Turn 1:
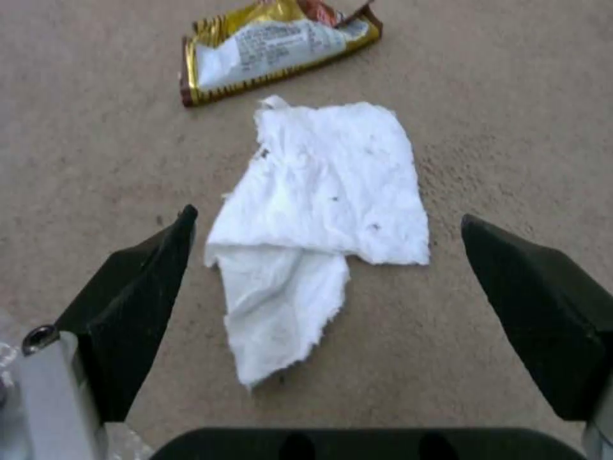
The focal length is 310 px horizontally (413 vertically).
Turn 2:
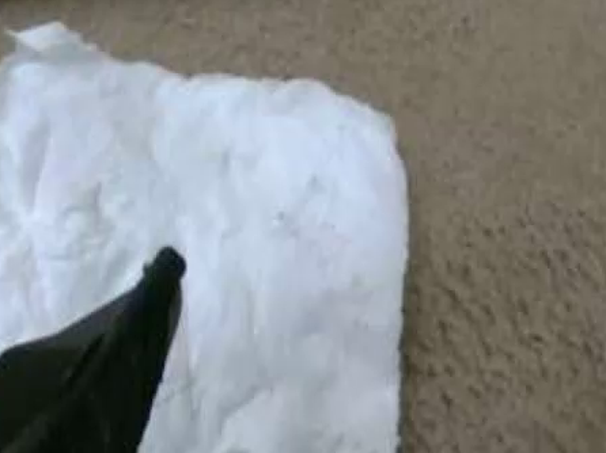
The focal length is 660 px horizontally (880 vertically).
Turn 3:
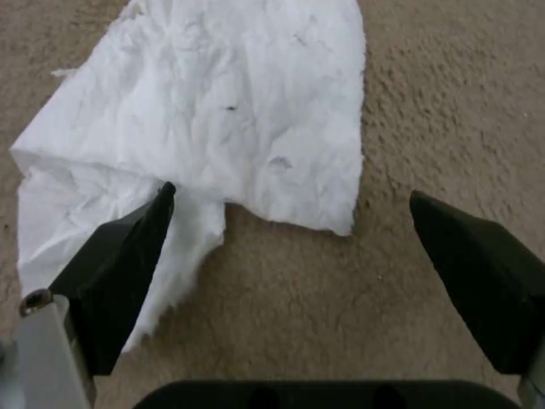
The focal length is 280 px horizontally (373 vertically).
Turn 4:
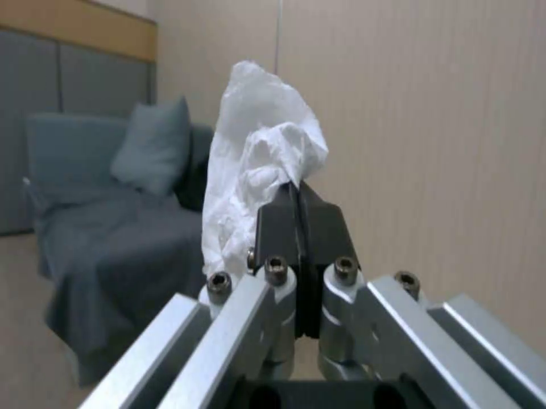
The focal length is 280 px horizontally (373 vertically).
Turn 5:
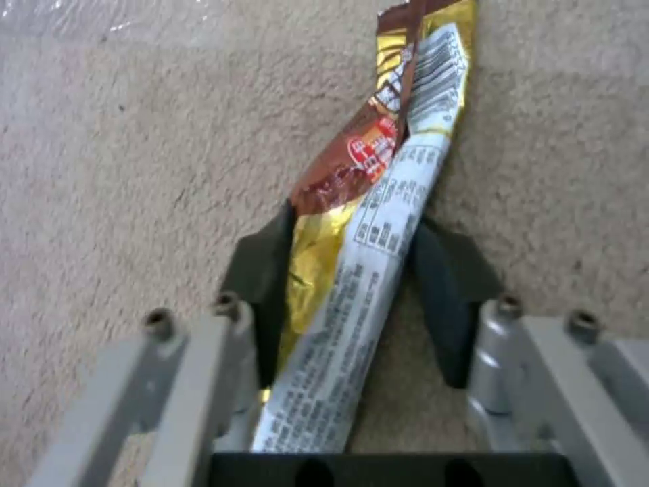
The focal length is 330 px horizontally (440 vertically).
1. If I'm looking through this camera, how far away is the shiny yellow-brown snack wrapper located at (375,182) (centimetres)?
11.6cm
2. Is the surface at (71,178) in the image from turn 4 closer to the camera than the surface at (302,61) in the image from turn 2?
no
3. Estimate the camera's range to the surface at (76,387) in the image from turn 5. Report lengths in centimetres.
15.9cm
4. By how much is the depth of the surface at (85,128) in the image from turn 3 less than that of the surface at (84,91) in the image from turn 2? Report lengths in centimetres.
7.8cm
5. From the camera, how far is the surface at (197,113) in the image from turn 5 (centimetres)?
16.8cm
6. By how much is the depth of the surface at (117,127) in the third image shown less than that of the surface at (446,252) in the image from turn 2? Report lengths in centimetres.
7.0cm
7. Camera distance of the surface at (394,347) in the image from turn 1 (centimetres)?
16.2cm
